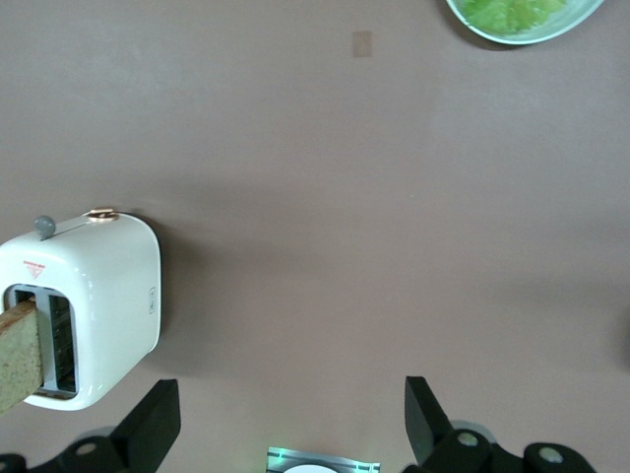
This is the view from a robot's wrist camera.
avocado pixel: not in this picture
pixel of the white toaster: (84, 310)
claw tip to the bread slice distance: 42.0 centimetres
